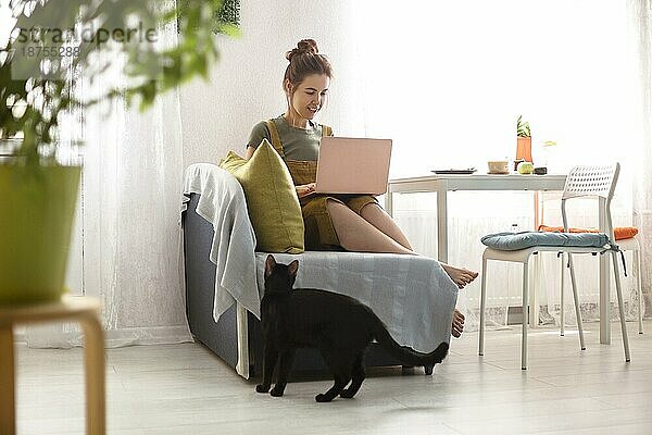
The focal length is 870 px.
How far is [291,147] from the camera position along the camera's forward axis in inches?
141

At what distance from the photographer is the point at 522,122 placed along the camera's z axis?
4406 mm

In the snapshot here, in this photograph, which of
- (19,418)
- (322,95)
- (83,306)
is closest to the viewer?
(83,306)

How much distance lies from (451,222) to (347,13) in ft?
3.69

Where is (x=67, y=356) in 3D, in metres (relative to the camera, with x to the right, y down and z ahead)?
(-1.03, 0.55, 3.47)

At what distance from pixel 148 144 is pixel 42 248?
2.81m

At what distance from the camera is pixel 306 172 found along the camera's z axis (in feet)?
11.7

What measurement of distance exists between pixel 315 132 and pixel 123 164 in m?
0.84

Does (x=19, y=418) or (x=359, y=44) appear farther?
(x=359, y=44)

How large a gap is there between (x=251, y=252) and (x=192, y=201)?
887mm

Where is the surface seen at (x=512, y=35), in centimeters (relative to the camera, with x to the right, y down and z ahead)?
(95, -93, 445)

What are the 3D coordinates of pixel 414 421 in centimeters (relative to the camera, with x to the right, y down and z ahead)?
(24, 54, 233)

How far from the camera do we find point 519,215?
14.5 feet

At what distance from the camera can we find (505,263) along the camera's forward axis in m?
4.36

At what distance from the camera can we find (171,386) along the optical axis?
2.85 meters

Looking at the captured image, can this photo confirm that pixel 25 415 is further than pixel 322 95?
No

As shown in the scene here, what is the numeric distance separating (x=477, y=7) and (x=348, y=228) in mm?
1679

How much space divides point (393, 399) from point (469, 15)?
2.37 m

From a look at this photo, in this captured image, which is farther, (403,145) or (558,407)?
(403,145)

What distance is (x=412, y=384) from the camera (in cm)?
287

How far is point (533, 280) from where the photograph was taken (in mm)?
4324

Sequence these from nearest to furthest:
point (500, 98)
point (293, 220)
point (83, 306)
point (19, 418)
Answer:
point (83, 306)
point (19, 418)
point (293, 220)
point (500, 98)

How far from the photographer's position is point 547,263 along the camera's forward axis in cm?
445
